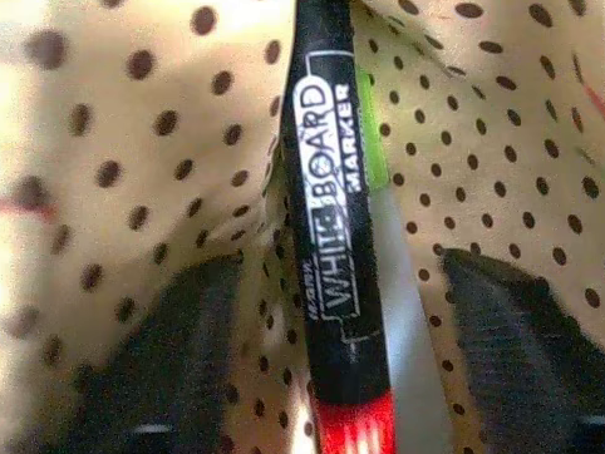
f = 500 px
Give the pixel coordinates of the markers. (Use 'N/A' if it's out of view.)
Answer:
x=334, y=237
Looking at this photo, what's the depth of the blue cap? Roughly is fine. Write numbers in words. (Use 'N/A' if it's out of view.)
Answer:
N/A
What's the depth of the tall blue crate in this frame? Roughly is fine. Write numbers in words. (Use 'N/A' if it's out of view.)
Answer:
N/A
